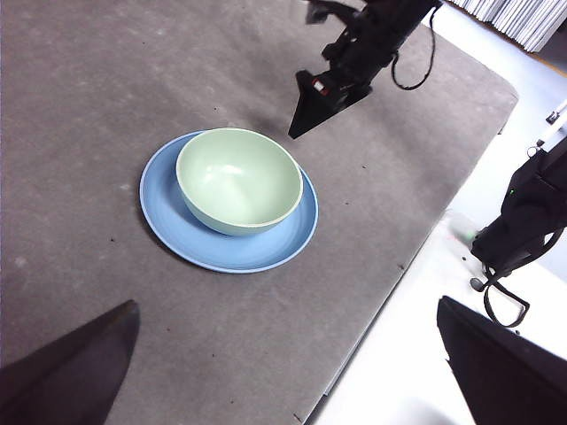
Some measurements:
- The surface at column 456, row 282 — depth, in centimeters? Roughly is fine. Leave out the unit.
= 51
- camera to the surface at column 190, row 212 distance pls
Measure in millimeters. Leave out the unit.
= 448
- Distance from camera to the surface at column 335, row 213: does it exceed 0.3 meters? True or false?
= True
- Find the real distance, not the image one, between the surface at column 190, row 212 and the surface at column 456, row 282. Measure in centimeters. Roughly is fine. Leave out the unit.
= 34
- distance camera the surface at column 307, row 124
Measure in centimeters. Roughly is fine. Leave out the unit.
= 52
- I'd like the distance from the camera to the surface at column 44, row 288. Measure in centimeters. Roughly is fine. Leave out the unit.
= 36
